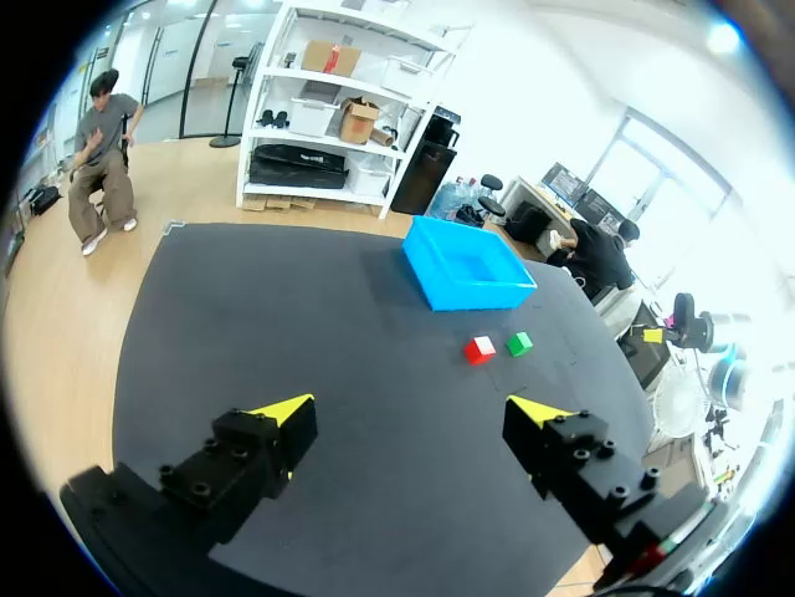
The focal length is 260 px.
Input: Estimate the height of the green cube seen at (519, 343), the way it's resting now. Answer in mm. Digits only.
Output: 27
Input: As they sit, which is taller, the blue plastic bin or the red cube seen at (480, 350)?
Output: blue plastic bin
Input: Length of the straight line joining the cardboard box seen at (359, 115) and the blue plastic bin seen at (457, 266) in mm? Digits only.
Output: 1279
